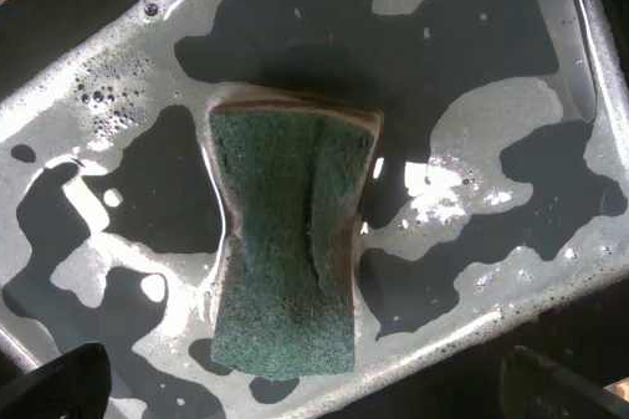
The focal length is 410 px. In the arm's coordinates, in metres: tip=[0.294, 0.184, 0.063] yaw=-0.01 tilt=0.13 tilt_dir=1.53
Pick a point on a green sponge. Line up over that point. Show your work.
Green sponge: pixel (289, 228)
Going straight down, the gripper lands at: (302, 292)
Offset right in the image: about -0.004 m
Offset up in the image: about 0.021 m
Image right, in the arm's axes = (cos(yaw), sin(yaw)) = (cos(-0.01), sin(-0.01)) = (1.000, -0.010)
Image up, in the arm's axes = (-sin(yaw), cos(yaw)) = (0.010, 1.000)
Move = offset right * image right + offset up * image up = -0.004 * (1.000, -0.010) + 0.021 * (0.010, 1.000) = (-0.004, 0.021) m
New position = tip + move = (0.294, 0.184) + (-0.004, 0.021) = (0.290, 0.205) m
Length of the move = sqrt((-0.004)^2 + 0.021^2) = 0.021 m
Already lined up (within 0.02 m)? 0.021 >= 0.02, so no
